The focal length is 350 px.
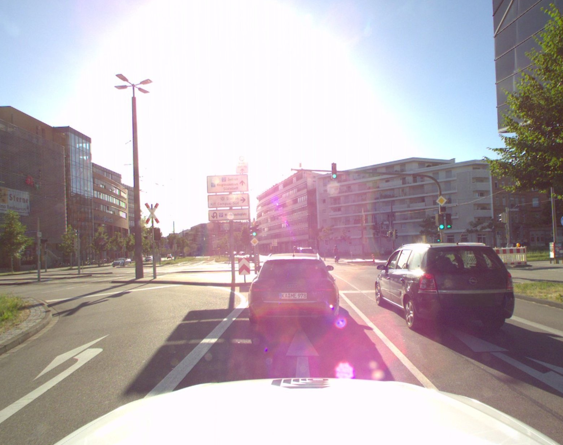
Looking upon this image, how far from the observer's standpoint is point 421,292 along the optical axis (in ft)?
19.4

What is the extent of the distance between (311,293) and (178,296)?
7253 millimetres

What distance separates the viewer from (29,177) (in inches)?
2430

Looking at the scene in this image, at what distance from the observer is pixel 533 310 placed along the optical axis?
7729mm

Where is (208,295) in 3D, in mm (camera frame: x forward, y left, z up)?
(11936, 2494, -2504)

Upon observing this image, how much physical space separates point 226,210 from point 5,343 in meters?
11.2

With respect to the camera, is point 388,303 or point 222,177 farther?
point 222,177

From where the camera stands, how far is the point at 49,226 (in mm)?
65668

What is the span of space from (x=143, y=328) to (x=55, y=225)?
241 ft

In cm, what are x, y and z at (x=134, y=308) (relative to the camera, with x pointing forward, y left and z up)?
(999, 416, -245)

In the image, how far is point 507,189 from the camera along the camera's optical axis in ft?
32.4

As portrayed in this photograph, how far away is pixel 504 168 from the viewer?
388 inches

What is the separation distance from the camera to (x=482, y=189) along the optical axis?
71.9 metres

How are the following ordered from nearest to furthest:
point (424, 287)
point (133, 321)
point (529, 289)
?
1. point (424, 287)
2. point (133, 321)
3. point (529, 289)

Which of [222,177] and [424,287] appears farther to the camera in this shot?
[222,177]

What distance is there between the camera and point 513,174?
967 cm

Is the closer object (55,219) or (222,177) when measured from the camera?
(222,177)

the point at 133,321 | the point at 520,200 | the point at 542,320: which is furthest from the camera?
the point at 520,200

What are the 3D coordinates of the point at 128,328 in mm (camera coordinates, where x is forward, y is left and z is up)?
(7510, 3282, -2259)

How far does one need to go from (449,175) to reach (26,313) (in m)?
81.4

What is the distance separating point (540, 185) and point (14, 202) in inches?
2751

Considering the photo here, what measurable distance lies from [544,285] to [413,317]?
7266 millimetres

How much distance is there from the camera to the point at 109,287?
702 inches
